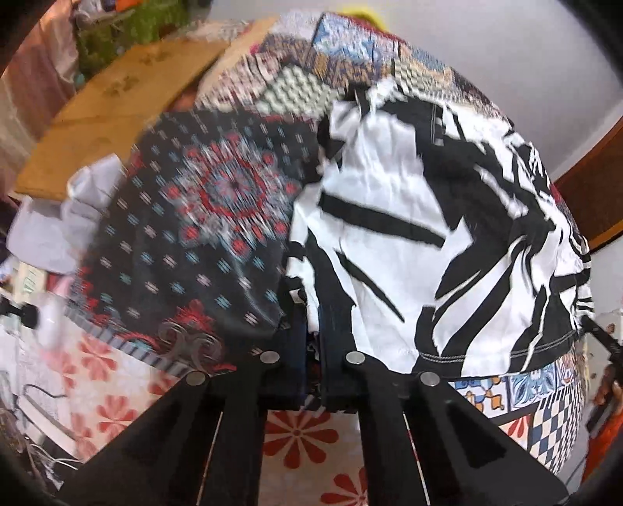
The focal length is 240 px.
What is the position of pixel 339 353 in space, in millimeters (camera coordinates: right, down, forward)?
(10, 37, 81)

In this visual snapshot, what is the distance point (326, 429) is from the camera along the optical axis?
9.7cm

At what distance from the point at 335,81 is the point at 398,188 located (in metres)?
0.346

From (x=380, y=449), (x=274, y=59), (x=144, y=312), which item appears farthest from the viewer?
(x=274, y=59)

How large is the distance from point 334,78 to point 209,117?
30.2 centimetres

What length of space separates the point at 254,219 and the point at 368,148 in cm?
9.2

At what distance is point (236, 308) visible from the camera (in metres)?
0.138

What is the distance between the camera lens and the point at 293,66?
1.042ft

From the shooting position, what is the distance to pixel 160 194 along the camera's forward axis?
0.147 m

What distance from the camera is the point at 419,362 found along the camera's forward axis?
0.383 feet

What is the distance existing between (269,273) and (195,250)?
52 millimetres

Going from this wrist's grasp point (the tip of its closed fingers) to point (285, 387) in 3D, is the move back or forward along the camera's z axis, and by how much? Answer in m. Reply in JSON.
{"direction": "back", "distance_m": 0.065}

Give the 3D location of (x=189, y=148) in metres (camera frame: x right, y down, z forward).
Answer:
(-0.100, -0.084, 0.163)

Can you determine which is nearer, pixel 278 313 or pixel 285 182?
pixel 278 313

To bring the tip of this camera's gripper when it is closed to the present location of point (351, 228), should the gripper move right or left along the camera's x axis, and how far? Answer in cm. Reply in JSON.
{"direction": "right", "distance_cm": 2.4}

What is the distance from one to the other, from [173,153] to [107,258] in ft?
0.319

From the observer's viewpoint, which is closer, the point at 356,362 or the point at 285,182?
the point at 356,362

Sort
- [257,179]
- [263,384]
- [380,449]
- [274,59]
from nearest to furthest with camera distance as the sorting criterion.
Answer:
[380,449] < [263,384] < [257,179] < [274,59]

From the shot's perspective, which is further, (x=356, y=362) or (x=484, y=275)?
(x=484, y=275)

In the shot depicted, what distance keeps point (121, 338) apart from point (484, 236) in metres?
0.259

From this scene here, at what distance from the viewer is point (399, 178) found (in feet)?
0.491

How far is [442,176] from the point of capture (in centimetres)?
15.3

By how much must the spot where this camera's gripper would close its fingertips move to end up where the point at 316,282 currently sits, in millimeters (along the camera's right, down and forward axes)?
(2, -17, 4)

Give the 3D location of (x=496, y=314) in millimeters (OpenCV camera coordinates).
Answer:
(119, 42, 118)

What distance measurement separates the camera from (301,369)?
7.3cm

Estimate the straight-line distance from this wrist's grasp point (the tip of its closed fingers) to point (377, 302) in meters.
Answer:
0.038

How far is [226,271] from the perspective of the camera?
0.472 feet
